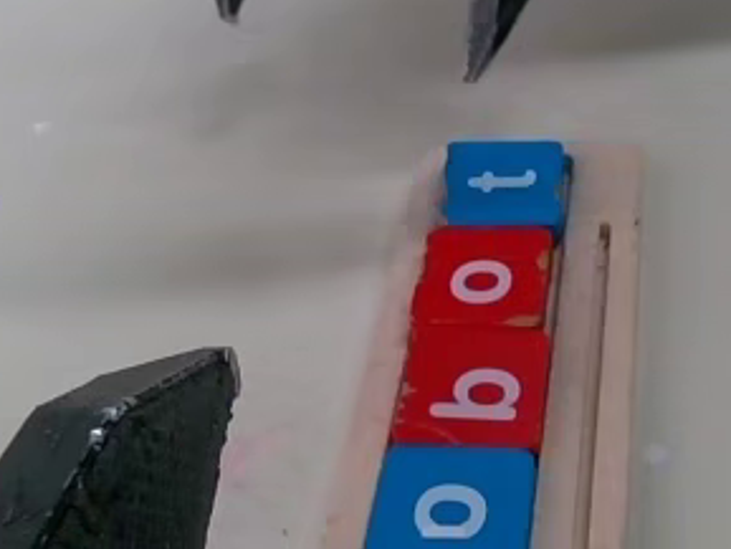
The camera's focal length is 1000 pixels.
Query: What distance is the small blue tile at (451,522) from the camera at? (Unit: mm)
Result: 193 millimeters
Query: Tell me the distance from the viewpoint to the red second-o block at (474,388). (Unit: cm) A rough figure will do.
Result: 21 centimeters
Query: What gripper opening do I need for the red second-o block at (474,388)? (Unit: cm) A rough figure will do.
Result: 3 centimeters
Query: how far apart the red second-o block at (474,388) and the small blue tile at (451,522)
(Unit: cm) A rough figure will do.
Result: 3 centimeters
